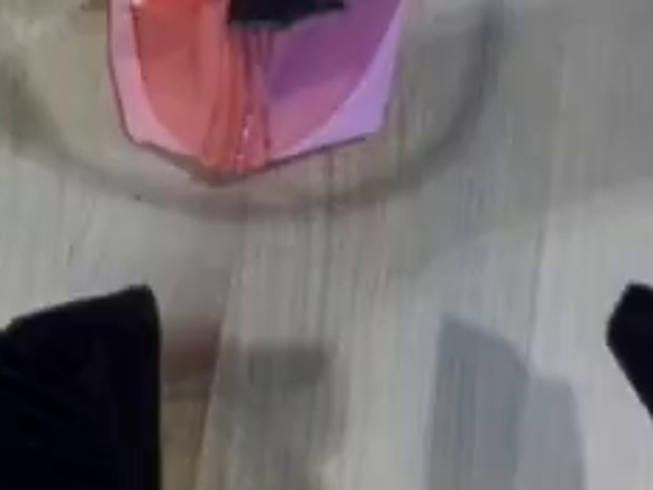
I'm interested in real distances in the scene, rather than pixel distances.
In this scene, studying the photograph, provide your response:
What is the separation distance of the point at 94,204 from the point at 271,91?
2.83 inches

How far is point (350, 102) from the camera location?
0.293 meters

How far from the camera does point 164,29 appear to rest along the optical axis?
0.253 m

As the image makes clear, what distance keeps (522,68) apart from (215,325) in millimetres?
126

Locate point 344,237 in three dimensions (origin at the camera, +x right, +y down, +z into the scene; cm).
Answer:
(0.5, -0.2, 31.2)

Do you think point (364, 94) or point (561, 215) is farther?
point (561, 215)

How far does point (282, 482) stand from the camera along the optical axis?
294mm

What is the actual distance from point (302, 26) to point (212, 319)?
91 millimetres

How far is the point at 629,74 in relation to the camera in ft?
1.123

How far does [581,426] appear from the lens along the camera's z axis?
31.6 cm

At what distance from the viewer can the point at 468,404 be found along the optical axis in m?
0.310

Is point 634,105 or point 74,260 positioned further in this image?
point 634,105

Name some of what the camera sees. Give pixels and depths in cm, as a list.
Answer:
- bag [254,66]: 24.8 cm

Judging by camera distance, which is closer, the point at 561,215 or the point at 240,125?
the point at 240,125

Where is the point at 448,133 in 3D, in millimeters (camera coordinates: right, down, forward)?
(36, -34, 325)

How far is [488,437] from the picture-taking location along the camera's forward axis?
310 mm

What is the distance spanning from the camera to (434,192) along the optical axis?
320mm

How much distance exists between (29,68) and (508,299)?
0.159 m
